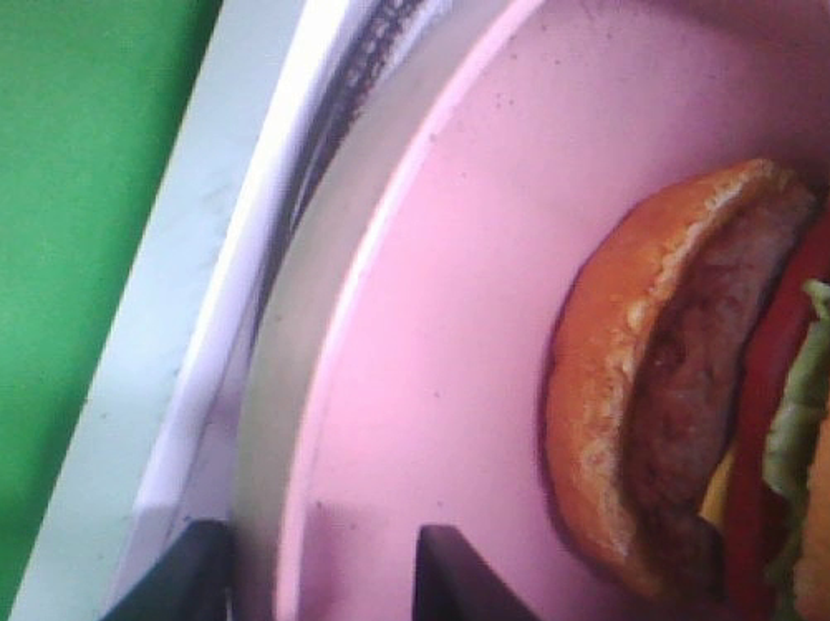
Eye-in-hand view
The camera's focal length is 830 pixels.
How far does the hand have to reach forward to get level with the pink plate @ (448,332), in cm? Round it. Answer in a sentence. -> In the pointing direction, the distance still to close between the jaws and the pink plate @ (448,332) is 5 cm.
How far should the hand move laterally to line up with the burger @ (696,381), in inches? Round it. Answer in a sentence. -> The left/right displacement of the burger @ (696,381) relative to the tool tip is 3 in to the right.
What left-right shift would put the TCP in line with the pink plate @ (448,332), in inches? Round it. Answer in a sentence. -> The lateral shift required before the jaws line up with the pink plate @ (448,332) is 1 in to the right.
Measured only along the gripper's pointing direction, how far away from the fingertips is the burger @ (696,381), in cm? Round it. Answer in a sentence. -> The approach-axis offset between the TCP and the burger @ (696,381) is 4 cm.
